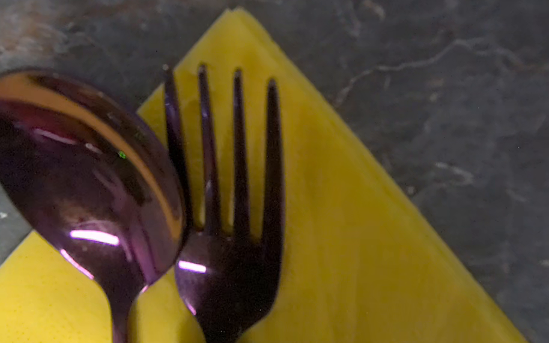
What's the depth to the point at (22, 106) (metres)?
0.06
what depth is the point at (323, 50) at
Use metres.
0.08
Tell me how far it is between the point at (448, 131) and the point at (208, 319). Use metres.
0.06
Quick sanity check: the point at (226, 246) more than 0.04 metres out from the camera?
yes
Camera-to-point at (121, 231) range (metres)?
0.08
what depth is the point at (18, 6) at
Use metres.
0.08
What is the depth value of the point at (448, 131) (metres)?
0.08
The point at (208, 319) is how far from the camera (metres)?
0.09
